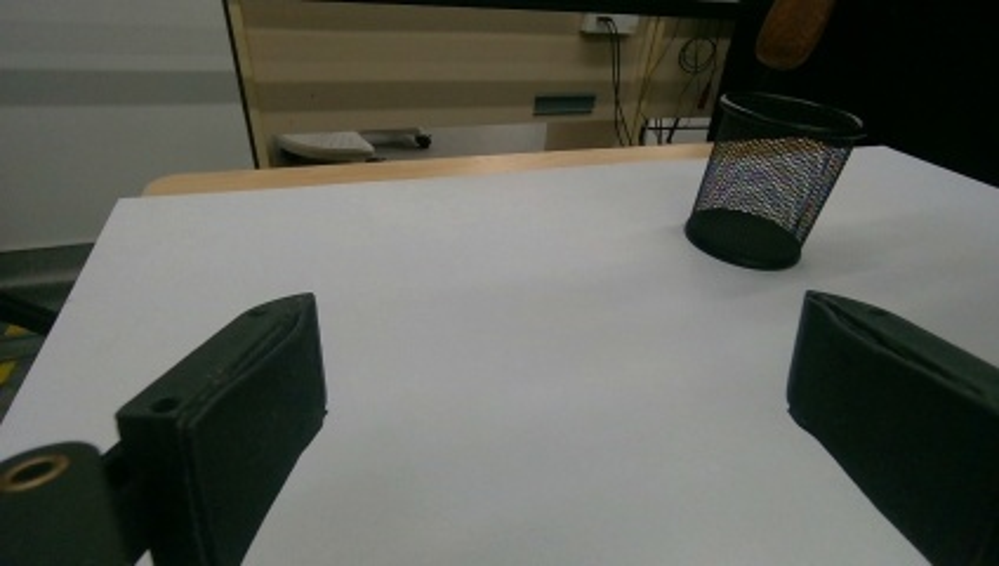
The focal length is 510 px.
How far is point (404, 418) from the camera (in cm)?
22.0
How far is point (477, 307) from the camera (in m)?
0.290
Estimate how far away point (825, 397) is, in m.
0.085
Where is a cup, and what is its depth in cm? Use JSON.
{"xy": [773, 178], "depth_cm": 32.2}
